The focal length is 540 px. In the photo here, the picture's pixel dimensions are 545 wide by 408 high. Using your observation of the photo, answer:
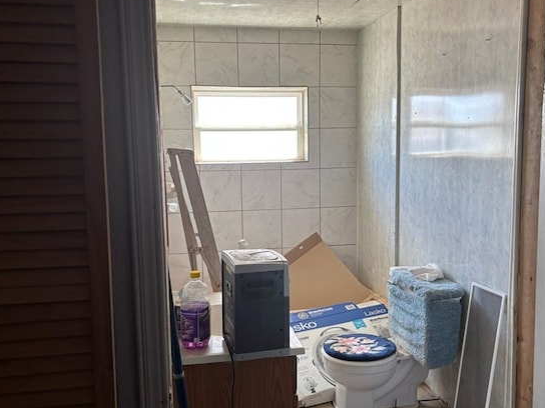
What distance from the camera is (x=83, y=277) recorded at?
94 centimetres

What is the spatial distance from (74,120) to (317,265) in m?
3.39

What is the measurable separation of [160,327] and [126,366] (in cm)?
10

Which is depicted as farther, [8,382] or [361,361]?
[361,361]

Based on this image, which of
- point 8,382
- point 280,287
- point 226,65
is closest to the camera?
point 8,382

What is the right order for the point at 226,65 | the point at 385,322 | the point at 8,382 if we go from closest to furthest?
the point at 8,382 < the point at 385,322 < the point at 226,65

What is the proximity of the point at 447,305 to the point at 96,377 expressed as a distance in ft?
6.77

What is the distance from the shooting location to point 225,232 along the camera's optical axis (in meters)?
4.21

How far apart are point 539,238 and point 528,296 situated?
195 millimetres

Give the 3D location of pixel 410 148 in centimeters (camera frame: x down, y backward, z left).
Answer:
(-35, -337, -86)

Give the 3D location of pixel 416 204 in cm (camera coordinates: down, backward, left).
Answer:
(0, -330, -89)

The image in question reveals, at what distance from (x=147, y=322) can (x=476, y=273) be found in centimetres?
196

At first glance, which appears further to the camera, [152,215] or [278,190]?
[278,190]

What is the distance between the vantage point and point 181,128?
13.4ft

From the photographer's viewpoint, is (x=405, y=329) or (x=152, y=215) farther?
(x=405, y=329)

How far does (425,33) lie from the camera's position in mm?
3095

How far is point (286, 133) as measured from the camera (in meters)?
4.35

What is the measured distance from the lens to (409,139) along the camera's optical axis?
3.38 meters

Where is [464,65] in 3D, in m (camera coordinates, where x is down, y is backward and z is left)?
(-0.68, -2.65, -0.95)

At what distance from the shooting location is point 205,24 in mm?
3960

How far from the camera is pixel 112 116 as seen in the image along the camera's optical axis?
994mm

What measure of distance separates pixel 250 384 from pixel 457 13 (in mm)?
2050

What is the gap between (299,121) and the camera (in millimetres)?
4342
